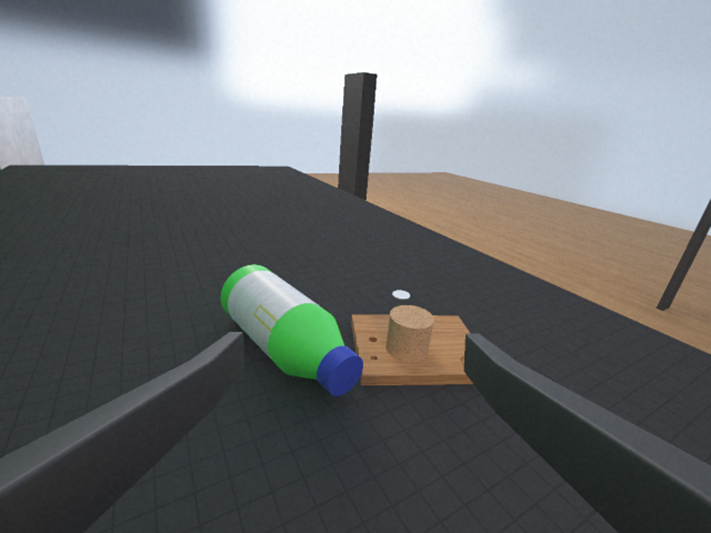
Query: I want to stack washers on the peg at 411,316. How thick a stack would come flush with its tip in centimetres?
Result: 3.2
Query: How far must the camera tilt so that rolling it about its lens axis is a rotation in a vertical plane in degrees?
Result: 24
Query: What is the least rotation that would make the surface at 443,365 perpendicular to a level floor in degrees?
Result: 90
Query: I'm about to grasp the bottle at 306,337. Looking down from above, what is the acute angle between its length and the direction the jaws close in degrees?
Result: 48
